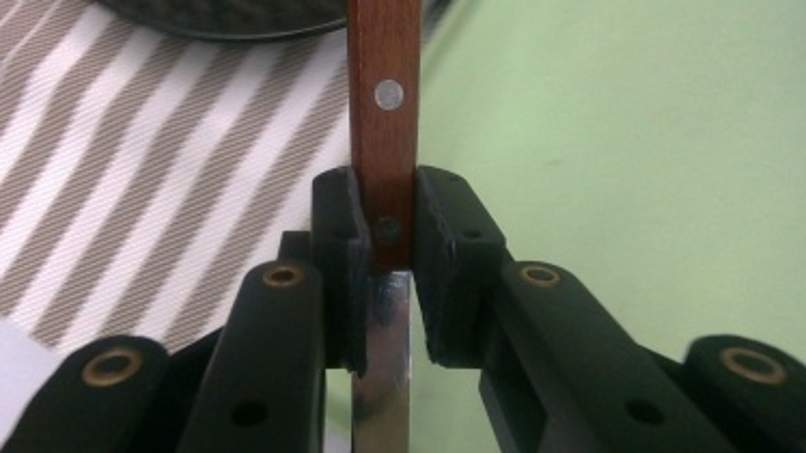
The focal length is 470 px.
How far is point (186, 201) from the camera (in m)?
0.18
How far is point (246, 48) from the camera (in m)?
0.19
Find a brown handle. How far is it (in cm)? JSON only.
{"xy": [384, 113], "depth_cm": 9.4}
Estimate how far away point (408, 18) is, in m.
0.09
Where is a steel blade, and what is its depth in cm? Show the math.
Position in the image: (382, 404)
Opposite edges: (351, 390), (407, 392)
Apparent size = sqrt((407 - 351)**2 + (392 - 390)**2) = 56 px
Actual size ~ 1.3 cm
Depth = focal length * actual size / apparent size = 470 * 1.3 / 56 = 10.9 cm
